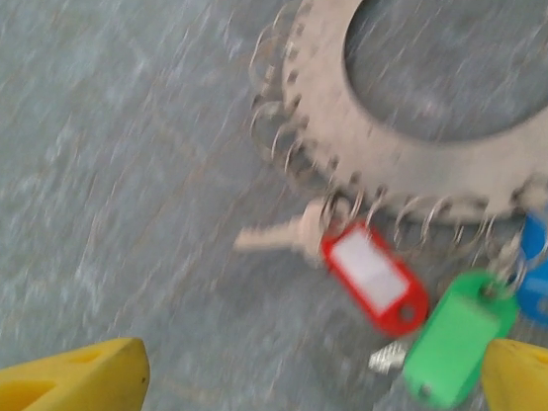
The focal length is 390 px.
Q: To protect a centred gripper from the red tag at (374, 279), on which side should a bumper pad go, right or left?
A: Right
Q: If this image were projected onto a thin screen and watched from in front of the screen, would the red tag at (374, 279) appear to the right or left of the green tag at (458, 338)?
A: Left
